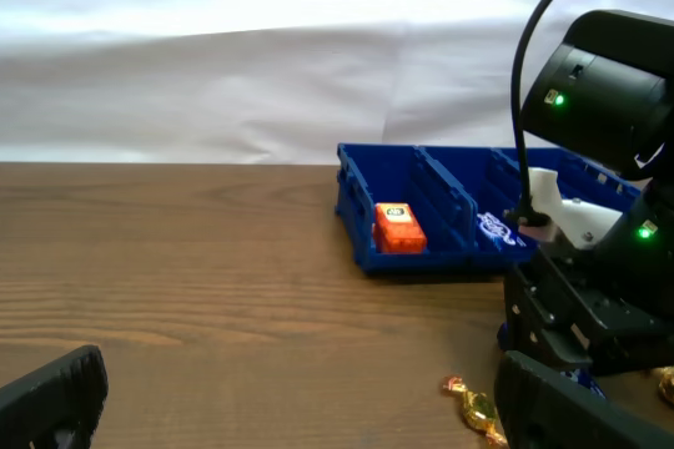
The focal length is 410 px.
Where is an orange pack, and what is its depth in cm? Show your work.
Position in the image: (398, 236)
Opposite edges: (373, 228), (420, 228)
Size in the image = 420 − 373 = 47 px
True size ≈ 4.5 cm
Distance from the camera = focal length × true size / size in the image = 410 × 4.5 / 47 = 39.3 cm
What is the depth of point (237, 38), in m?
0.524
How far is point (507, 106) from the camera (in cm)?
60.7
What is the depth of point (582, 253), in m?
0.250
